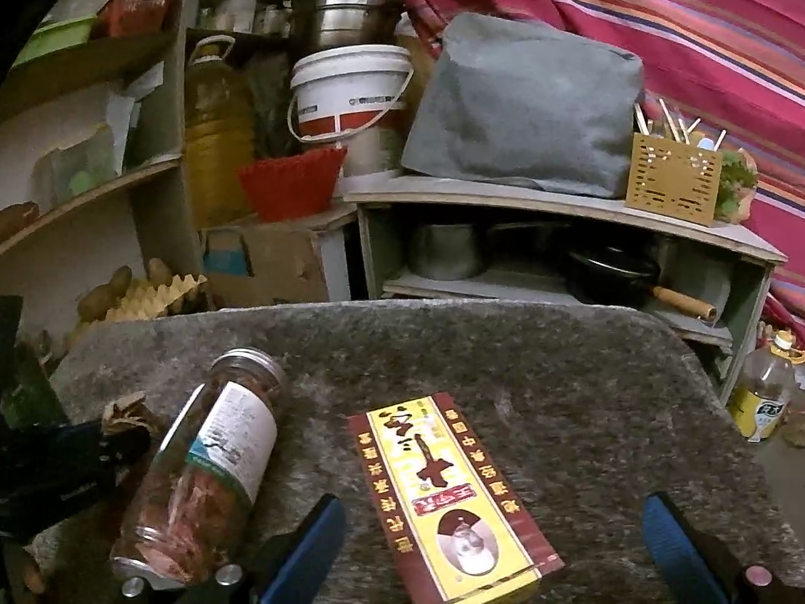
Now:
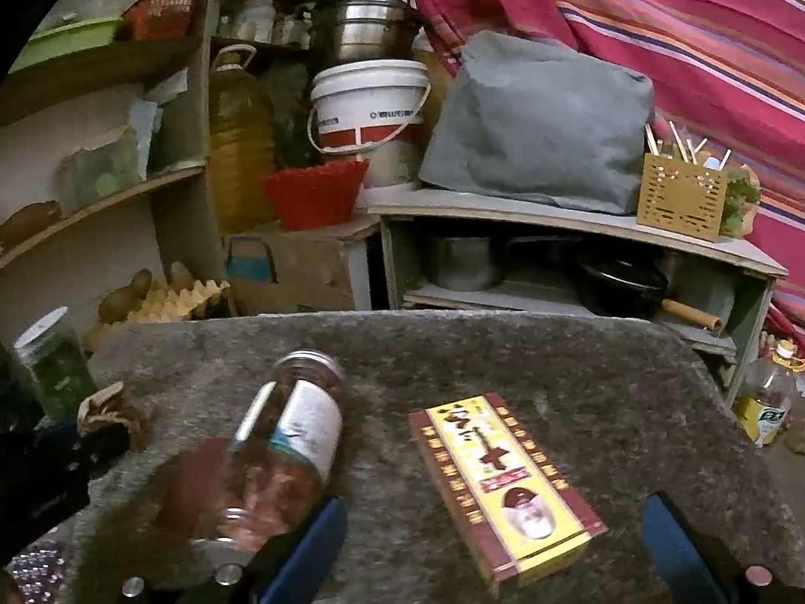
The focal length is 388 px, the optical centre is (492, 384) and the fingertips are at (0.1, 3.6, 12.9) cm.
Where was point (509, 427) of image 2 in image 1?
[456, 434]
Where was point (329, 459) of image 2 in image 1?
[257, 469]
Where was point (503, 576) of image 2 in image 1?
out of view
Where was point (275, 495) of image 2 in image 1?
[193, 510]
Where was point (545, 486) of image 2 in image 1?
[492, 509]
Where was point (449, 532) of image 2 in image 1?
[383, 556]
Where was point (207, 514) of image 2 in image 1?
[127, 530]
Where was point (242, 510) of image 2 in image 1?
[157, 528]
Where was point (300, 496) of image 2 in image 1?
[220, 512]
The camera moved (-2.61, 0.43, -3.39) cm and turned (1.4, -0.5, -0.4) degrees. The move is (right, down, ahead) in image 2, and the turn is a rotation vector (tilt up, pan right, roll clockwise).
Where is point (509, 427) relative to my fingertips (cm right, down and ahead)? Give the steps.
Same point in image 1: (456, 434)
Lens distortion: small
Corrected for the turn = (456, 434) rotated by (-1.4, 0.5, 0.4) degrees = (459, 443)
Shift in x = 459 - 509 = -50 px
Pixels from centre = 459 - 492 = -33 px
Depth = (focal length × move right - pixels from centre × move ahead) / shift = (388 × (-2.61) - (-33) × (-3.39)) / (-50) = (-1012.68 - 111.87) / (-50) = -1124.55 / (-50) = 22.5 cm
Right of the camera = (x - centre x) × depth / focal length = (509 - 492) × 22.5 / 388 = 1.0 cm
Down from the camera = (y - centre y) × depth / focal length = (427 - 384) × 22.5 / 388 = 2.5 cm
From the fingertips = (right, down, depth) - fingertips = (1.0, 2.5, 22.5) - (0.1, 3.6, 12.9) = (0.9, -1.1, 9.6) cm
Between the fingers? no
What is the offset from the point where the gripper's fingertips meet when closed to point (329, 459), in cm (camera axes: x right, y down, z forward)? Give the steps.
Same point in image 1: (257, 469)
Lens distortion: too large to triangulate
Depth ≈ 19.7 cm
Right of the camera ≈ -8.9 cm
Down from the camera ≈ 4.1 cm
From the fingertips = (right, down, depth) - fingertips = (-8.9, 4.1, 19.7) - (0.1, 3.6, 12.9) = (-9.0, 0.5, 6.8) cm
Between the fingers? no
